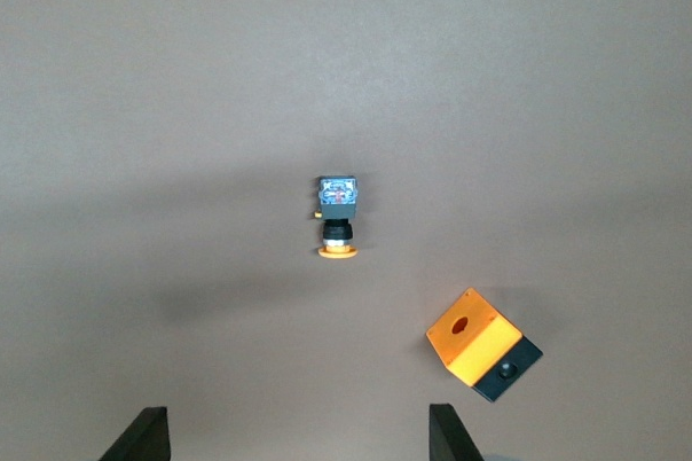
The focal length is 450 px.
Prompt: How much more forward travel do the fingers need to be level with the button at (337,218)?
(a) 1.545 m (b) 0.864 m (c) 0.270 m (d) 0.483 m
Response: (c) 0.270 m

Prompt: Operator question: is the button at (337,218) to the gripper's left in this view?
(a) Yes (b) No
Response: (b) No

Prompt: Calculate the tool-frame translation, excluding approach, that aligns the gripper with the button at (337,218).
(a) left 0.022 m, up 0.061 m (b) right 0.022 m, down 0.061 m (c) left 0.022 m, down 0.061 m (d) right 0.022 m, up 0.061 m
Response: (d) right 0.022 m, up 0.061 m

